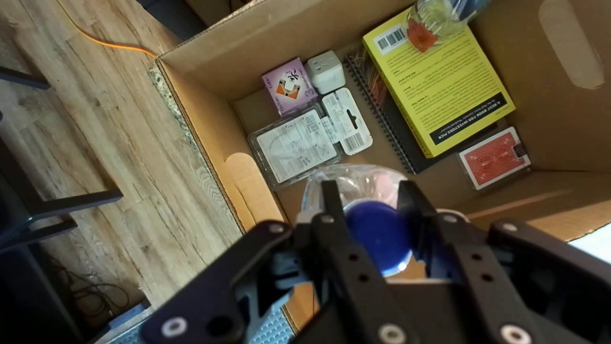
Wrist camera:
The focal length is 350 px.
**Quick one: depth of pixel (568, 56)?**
37.2 cm

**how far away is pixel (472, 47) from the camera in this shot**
51.2 cm

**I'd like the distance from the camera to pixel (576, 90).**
38.9 cm

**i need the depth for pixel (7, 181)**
95.9 cm

